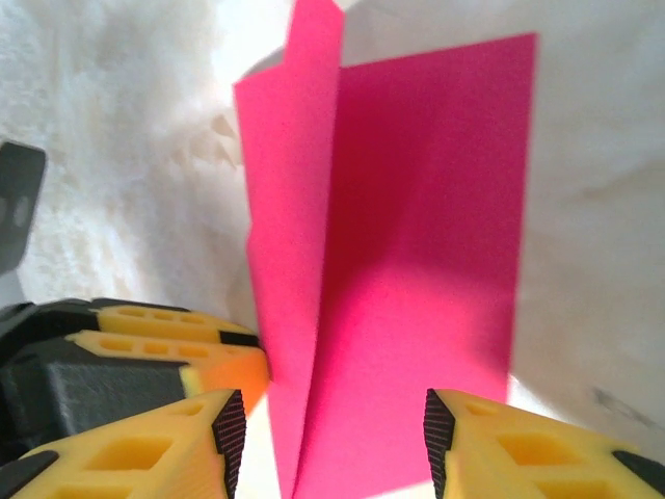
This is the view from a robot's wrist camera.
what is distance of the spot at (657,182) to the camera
7.1 centimetres
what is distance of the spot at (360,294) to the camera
12.5 centimetres
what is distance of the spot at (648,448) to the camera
8.2 centimetres
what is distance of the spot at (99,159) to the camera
23.8 centimetres
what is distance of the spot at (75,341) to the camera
12.5 centimetres
